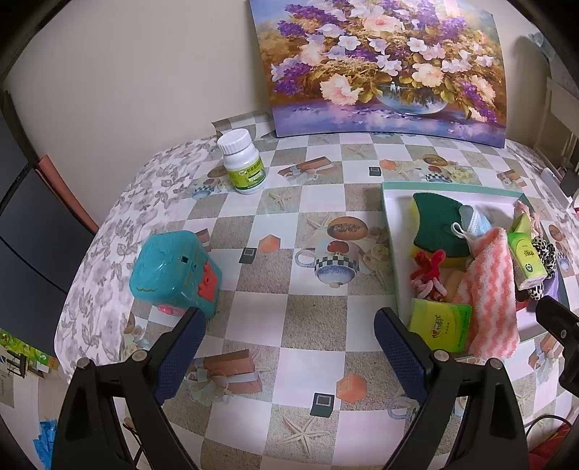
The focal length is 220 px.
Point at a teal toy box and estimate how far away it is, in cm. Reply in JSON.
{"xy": [173, 271], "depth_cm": 18.9}
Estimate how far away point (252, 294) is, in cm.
25.9
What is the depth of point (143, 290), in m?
0.184
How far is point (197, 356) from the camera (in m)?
0.224
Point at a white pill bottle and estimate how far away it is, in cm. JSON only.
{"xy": [242, 163], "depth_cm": 31.1}
